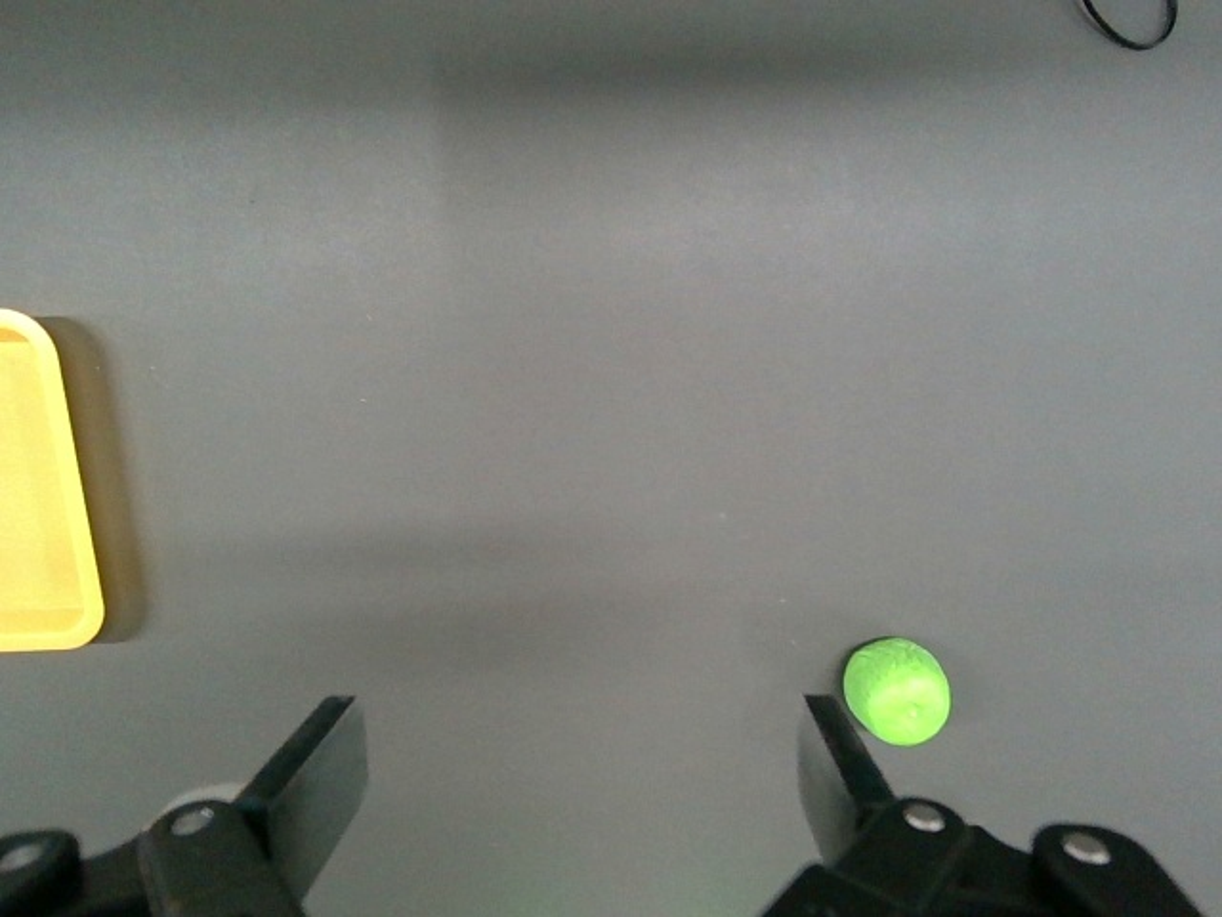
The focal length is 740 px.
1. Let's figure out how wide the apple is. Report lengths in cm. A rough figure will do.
8
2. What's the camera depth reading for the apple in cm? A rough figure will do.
54
